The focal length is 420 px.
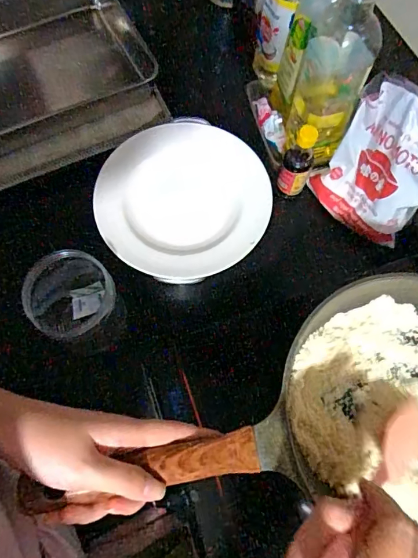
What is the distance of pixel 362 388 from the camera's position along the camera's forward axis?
42.9cm

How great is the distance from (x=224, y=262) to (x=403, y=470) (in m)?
0.254

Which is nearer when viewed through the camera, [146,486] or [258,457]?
[146,486]

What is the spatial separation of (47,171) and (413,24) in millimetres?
510

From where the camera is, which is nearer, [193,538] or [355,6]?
[355,6]

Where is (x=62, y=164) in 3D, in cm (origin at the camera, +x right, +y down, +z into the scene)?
(-22.3, -17.6, 61.3)

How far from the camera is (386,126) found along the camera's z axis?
1.719 ft

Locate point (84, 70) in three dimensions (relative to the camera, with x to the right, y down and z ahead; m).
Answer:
(-0.248, -0.417, 0.786)

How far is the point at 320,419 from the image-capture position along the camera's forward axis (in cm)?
41.5

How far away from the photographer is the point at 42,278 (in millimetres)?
537

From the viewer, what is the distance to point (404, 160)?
511mm

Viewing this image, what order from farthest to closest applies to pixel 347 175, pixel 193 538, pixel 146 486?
pixel 347 175, pixel 193 538, pixel 146 486

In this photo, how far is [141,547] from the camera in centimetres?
48.1

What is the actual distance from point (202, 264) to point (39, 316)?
24.6cm

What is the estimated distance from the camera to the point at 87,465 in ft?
0.962

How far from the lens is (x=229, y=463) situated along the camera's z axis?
34.1cm

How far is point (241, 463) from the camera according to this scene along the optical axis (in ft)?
1.124

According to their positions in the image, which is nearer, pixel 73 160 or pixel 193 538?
pixel 193 538

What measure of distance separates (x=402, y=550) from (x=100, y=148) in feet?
1.894

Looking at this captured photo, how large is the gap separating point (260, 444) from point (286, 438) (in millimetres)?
25

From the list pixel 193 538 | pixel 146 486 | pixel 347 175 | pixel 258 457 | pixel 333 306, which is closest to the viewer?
pixel 146 486

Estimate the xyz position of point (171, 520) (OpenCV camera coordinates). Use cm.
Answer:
(-4.2, 25.6, 48.7)

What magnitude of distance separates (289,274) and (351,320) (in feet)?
0.750
